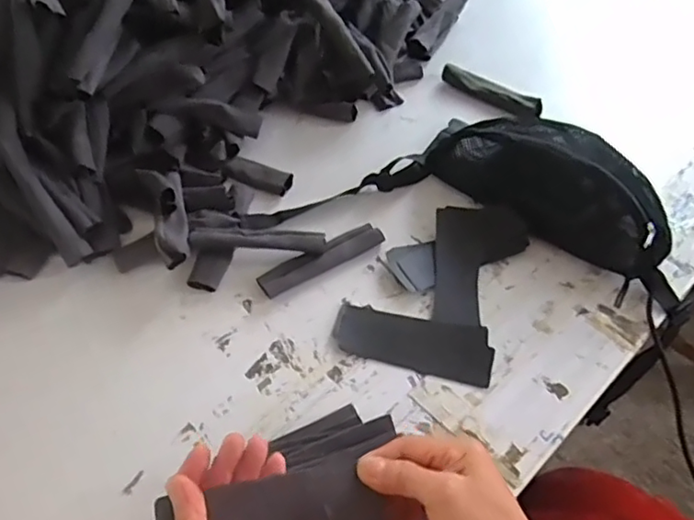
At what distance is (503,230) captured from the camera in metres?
0.685

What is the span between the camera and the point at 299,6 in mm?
778

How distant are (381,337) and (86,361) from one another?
31.7 cm

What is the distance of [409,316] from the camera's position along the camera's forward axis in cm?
63.2

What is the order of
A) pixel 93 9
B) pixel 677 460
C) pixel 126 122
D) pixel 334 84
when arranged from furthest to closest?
pixel 677 460 → pixel 334 84 → pixel 126 122 → pixel 93 9

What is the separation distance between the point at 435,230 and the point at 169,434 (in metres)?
0.362

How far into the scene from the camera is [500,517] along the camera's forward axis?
13.96 inches

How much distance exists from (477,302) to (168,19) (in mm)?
499

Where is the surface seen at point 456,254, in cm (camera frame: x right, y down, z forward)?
(12.1, -0.6, 66.4)

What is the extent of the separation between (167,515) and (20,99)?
0.516m

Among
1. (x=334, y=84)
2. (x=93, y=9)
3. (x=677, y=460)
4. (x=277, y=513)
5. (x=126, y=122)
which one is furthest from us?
(x=677, y=460)

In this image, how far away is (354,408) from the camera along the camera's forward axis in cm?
55.3

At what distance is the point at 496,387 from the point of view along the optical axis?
0.582m

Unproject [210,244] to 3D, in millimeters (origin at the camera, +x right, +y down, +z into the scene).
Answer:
(-156, -17, 665)

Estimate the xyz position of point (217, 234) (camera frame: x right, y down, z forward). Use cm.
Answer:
(-14.8, -2.9, 66.7)

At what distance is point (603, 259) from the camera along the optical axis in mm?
652

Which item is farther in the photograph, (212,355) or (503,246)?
(503,246)

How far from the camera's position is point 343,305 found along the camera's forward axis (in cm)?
64.5

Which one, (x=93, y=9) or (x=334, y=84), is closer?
(x=93, y=9)

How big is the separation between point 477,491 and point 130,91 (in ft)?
1.943

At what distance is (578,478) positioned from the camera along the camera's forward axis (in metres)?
1.038

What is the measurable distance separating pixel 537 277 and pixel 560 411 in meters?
0.153

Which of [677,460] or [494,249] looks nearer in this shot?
[494,249]
